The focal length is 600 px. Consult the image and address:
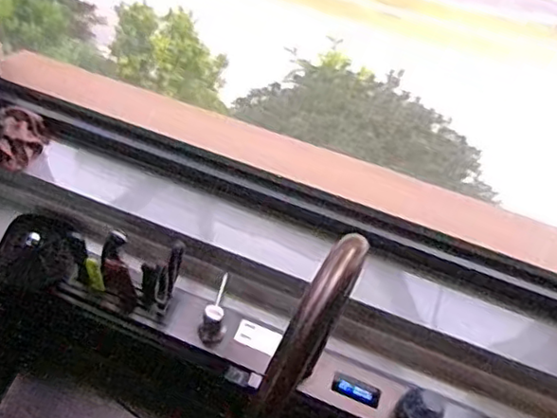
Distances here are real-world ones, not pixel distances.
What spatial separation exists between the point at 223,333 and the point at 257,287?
0.081 m

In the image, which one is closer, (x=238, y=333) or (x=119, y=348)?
(x=238, y=333)

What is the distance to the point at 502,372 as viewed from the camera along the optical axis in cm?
94.5

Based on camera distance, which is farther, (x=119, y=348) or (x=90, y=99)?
(x=90, y=99)

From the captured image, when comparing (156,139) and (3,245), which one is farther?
(156,139)

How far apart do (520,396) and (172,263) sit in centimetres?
54.9

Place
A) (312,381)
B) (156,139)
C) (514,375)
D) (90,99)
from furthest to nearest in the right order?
(156,139) → (90,99) → (514,375) → (312,381)

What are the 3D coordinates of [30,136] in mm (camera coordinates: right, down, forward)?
(-381, -114, 876)

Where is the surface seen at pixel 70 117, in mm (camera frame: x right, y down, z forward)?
(-382, -171, 1061)

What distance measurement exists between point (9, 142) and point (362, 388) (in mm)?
619

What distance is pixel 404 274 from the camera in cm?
122.6

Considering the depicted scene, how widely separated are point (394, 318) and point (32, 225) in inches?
22.75

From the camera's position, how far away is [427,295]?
1197mm

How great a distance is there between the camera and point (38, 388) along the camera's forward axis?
90.6 cm

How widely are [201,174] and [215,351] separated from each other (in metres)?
0.513

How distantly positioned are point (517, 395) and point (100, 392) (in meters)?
0.638

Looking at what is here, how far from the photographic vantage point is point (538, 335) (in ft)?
3.425

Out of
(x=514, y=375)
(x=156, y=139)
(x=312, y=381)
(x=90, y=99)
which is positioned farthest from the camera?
(x=156, y=139)

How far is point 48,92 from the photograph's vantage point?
3.275ft

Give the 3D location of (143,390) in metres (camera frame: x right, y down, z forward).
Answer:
(-0.223, 0.303, 0.956)

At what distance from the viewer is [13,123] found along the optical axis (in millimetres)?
861

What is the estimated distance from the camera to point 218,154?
1248 mm

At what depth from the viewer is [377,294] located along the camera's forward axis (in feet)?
4.162
